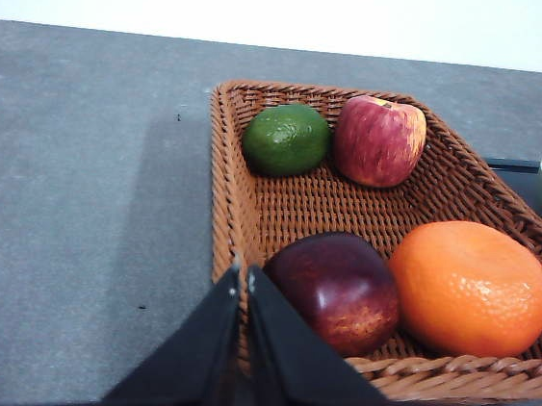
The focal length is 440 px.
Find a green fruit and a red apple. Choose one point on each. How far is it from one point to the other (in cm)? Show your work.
Green fruit: at (287, 137), depth ~ 33.5 cm
Red apple: at (379, 137), depth ~ 33.0 cm
Offset across the image ~ 6.9 cm
Depth offset = 33.5 - 33.0 = 0.5 cm
Distance = sqrt(offset across the image**2 + depth offset**2) = sqrt(6.9**2 + 0.5**2) = 6.9 cm
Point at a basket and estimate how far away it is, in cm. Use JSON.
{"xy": [261, 213], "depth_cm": 32.3}
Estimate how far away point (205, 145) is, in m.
0.422
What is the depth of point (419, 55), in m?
0.752
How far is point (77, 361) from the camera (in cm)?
22.2
